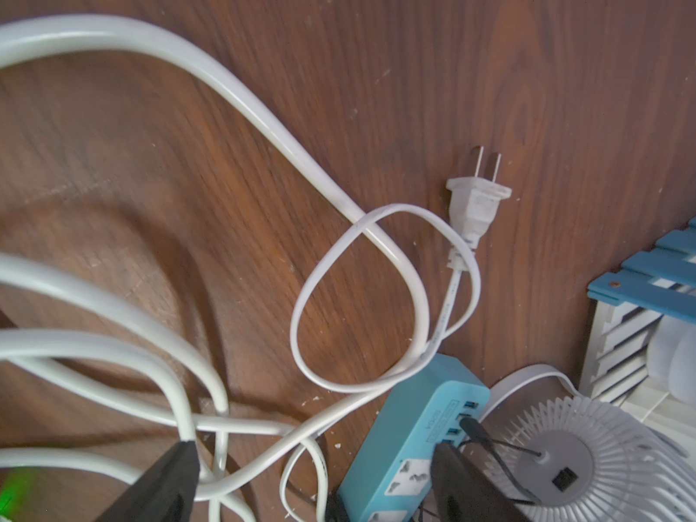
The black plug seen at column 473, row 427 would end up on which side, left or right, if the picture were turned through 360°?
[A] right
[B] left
[A] right
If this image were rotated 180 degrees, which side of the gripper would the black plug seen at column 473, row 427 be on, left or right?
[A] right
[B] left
[B] left
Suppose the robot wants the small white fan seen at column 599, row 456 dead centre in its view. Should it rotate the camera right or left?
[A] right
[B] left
[A] right
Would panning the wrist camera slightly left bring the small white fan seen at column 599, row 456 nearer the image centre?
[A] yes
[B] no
[B] no
